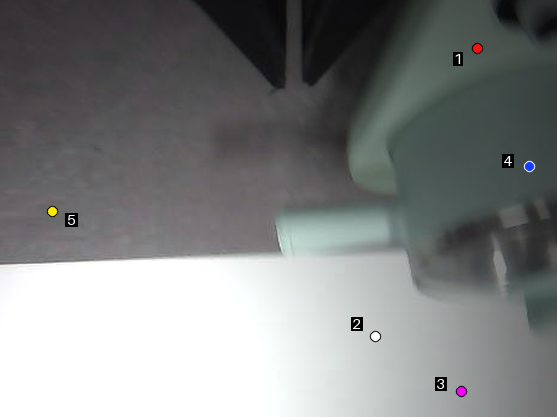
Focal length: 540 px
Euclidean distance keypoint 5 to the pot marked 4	457 millimetres
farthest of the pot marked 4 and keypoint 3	keypoint 3
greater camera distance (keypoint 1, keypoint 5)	keypoint 5
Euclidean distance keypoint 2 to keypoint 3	130 millimetres
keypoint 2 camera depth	726 millimetres
